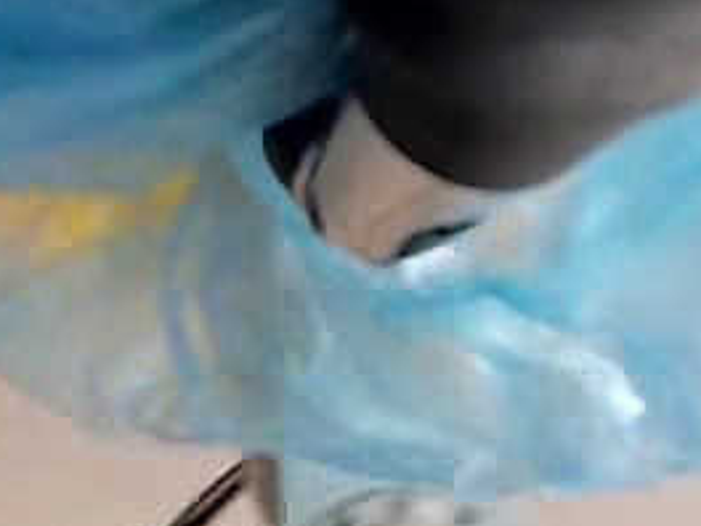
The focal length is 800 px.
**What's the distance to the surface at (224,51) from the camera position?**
Roughly 84 millimeters

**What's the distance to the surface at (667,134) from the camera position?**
Roughly 117 millimeters

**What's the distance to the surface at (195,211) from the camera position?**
Roughly 110 millimeters

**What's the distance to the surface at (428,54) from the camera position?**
Roughly 71 millimeters

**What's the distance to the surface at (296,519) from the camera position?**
Roughly 129 millimeters

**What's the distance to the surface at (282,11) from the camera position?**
Roughly 81 millimeters

